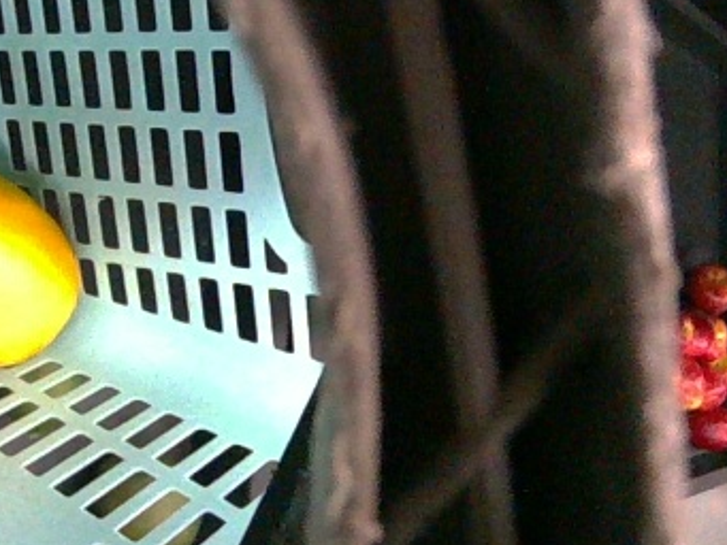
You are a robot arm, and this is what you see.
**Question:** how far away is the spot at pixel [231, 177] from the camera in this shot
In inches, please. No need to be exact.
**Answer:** around 11 inches

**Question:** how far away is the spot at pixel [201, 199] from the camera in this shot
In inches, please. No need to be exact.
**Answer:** around 11 inches

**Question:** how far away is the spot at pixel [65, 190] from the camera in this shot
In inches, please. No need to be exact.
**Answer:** around 12 inches

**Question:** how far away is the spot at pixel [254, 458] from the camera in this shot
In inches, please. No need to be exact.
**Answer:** around 11 inches

